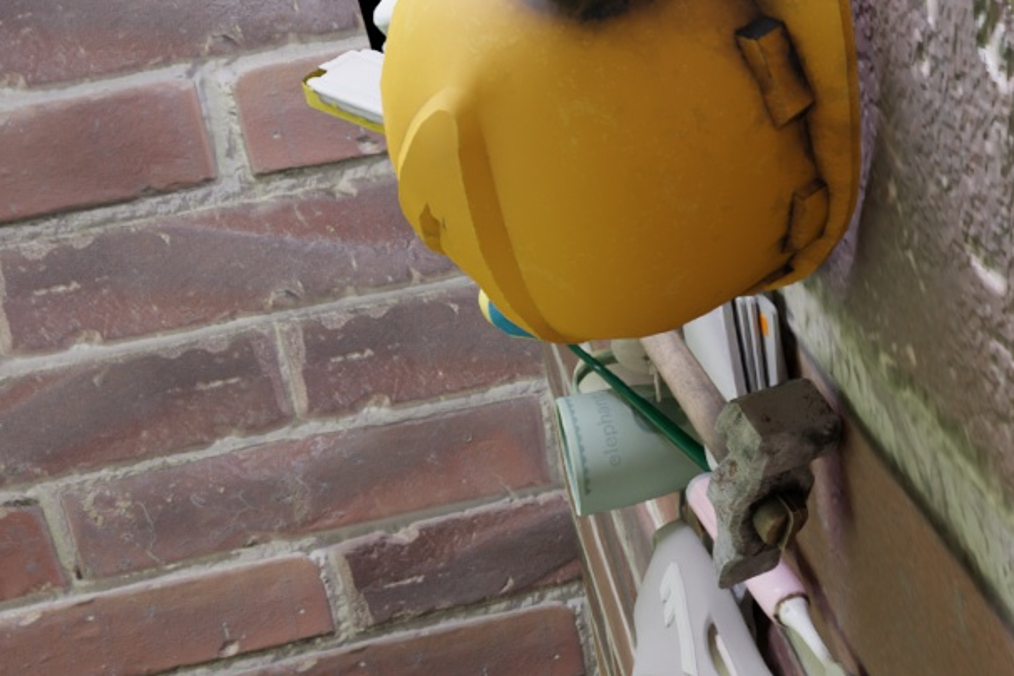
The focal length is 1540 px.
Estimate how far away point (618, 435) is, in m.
1.188
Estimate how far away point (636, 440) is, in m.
1.009
